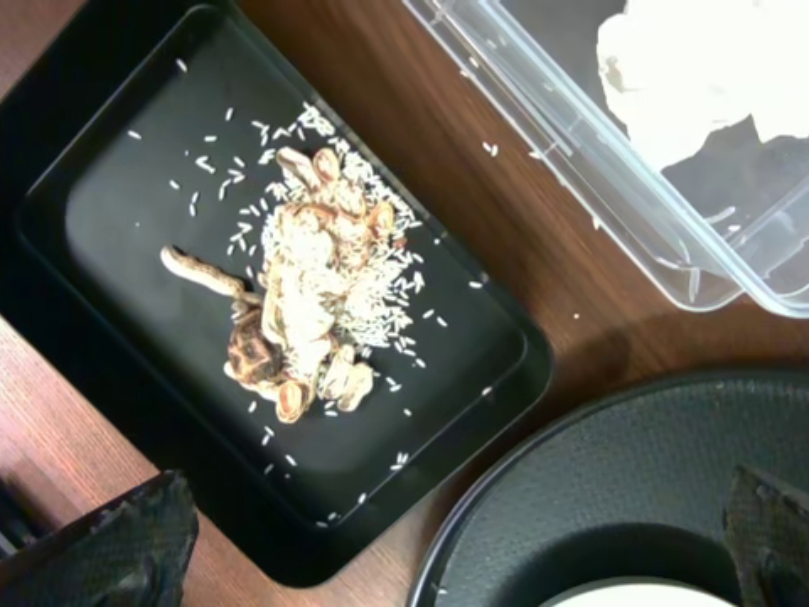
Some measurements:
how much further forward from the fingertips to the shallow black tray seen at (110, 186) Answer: Roughly 0.216 metres.
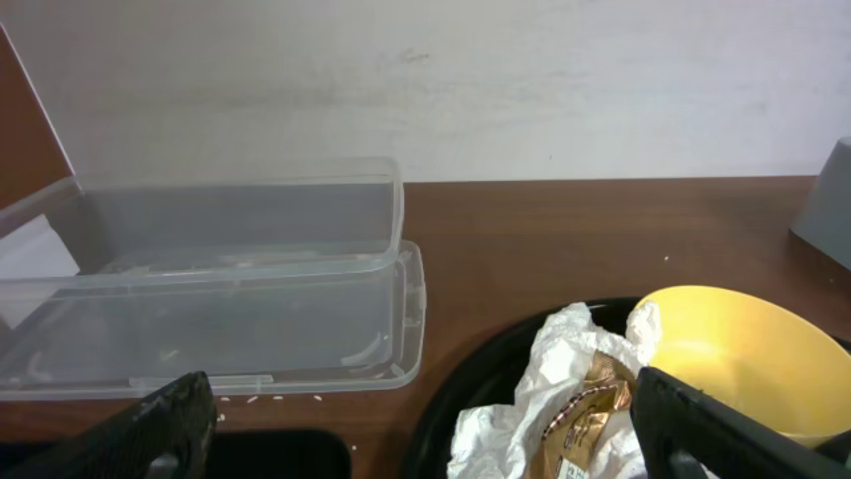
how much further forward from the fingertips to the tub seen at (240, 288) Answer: Roughly 0.150 metres.
